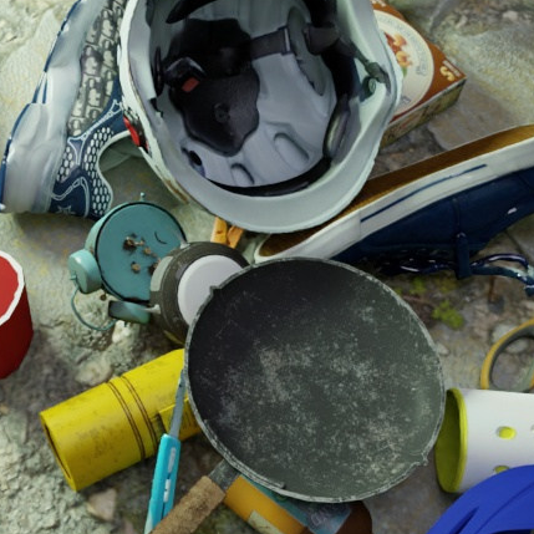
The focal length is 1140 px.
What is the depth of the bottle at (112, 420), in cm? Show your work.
Edges: (43, 428), (184, 363)
True size ≈ 12.5 cm
Size in pixels = sqrt((184 - 43)^2 + (428 - 363)^2) = 155 px
Depth = focal length * true size / size in pixels = 1140 * 12.5 / 155 = 91.9 cm
